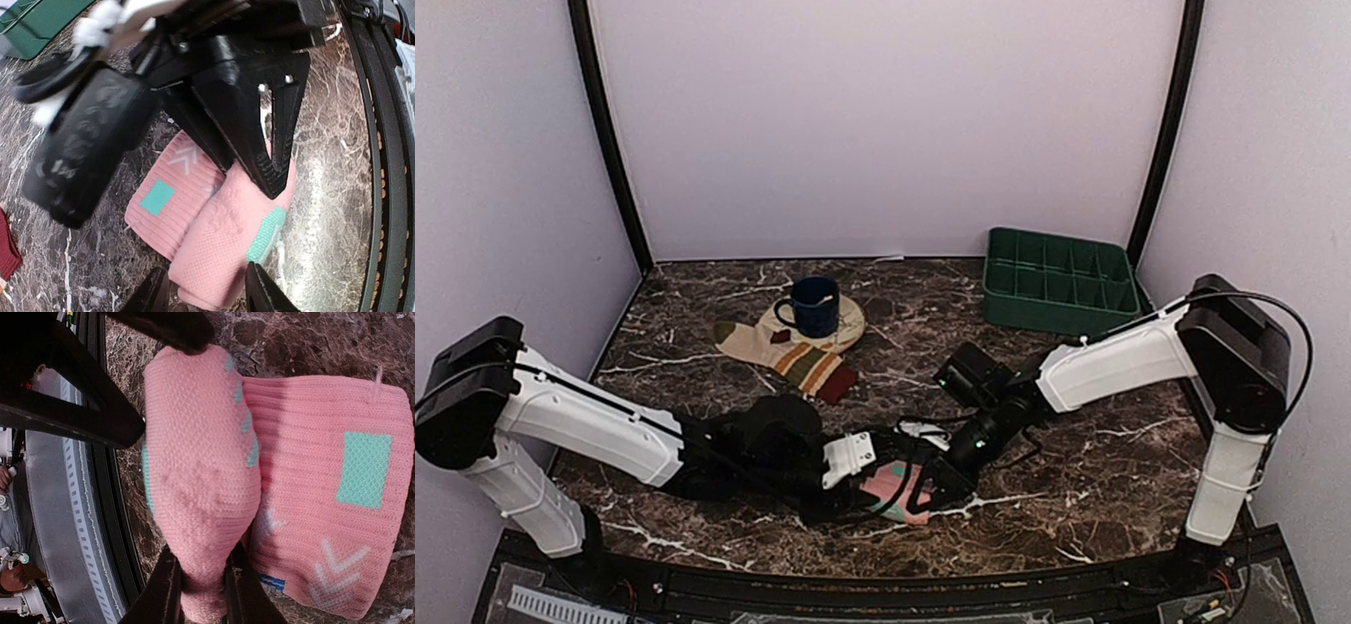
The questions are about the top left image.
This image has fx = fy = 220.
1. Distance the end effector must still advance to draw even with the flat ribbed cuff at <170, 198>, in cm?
5.5
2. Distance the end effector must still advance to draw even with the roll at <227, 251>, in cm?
1.1
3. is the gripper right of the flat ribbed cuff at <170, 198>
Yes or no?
yes
